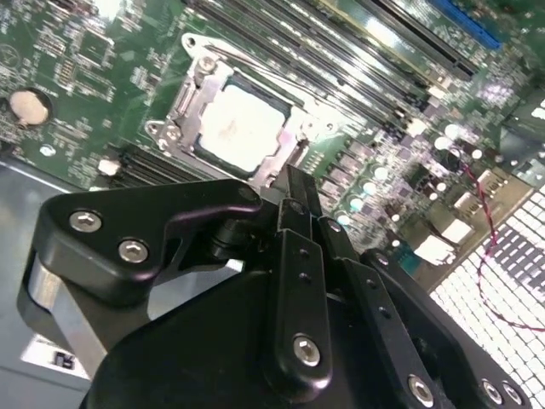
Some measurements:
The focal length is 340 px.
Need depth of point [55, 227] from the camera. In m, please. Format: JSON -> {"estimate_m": 0.066}
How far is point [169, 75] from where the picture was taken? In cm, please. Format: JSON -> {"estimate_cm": 19.6}
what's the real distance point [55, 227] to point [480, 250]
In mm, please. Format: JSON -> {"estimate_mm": 231}
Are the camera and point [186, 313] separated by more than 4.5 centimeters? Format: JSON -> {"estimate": true}
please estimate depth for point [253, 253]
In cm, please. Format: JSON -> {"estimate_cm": 11.2}
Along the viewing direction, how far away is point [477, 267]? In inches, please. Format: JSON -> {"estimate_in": 8.3}
